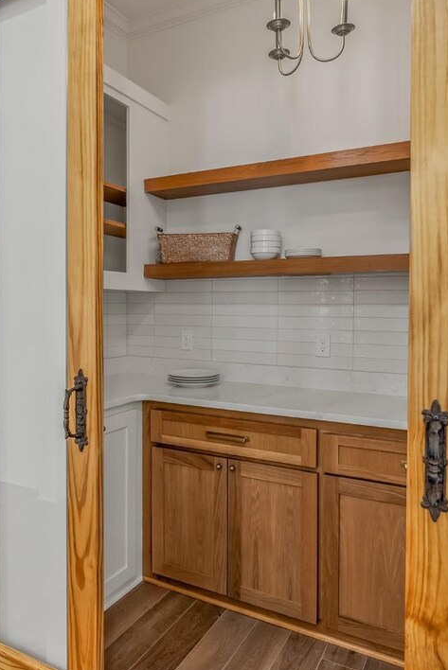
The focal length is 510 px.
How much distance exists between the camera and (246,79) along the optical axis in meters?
2.62

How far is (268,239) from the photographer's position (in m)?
2.40

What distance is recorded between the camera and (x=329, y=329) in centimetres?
245

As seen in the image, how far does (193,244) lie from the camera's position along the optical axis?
2.51m

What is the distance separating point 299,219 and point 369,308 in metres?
0.56

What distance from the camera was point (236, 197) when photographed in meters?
2.67

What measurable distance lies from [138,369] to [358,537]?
1555 mm

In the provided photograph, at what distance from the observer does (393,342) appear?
7.57ft

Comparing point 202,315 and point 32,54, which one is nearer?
point 32,54

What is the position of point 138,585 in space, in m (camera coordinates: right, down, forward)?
(-0.40, 1.18, 2.46)

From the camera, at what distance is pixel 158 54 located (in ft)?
9.48

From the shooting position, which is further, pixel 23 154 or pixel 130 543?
pixel 130 543

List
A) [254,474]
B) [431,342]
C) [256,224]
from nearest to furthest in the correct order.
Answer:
[431,342]
[254,474]
[256,224]

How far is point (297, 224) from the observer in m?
2.53

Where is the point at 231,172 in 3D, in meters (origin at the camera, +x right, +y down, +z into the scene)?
(0.04, -0.77, 2.39)

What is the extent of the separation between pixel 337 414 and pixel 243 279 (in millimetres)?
980

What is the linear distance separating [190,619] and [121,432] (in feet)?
2.72

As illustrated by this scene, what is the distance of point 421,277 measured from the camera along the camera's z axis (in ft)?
3.35

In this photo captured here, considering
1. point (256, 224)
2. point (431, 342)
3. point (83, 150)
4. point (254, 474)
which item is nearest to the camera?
point (431, 342)

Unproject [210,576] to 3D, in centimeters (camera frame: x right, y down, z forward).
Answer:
(-6, 106, 231)

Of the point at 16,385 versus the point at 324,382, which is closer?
the point at 16,385

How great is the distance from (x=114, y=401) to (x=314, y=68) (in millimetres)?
1842

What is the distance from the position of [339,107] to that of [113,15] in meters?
1.45
